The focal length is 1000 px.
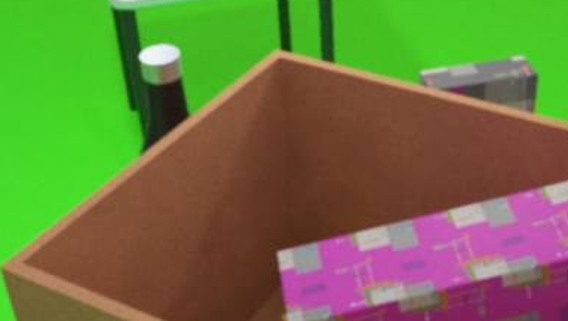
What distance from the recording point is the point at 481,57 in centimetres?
253.7

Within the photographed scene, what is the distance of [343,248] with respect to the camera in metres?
0.597

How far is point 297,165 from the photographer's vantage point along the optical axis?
0.837 metres

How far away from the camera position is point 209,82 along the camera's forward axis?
2512mm

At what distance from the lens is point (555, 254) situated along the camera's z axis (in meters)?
0.550

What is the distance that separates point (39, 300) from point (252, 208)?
0.841 ft

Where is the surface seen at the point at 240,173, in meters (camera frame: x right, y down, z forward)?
(-0.033, 0.010, 0.781)

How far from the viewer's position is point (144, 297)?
0.712 metres

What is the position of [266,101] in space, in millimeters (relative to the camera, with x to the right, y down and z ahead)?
(-14, -46, 786)

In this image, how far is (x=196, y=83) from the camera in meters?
2.509

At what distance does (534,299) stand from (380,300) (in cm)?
8.9

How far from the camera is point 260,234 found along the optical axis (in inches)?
32.77

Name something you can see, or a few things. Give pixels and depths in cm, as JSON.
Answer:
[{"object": "box", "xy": [473, 287], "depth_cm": 55.0}]
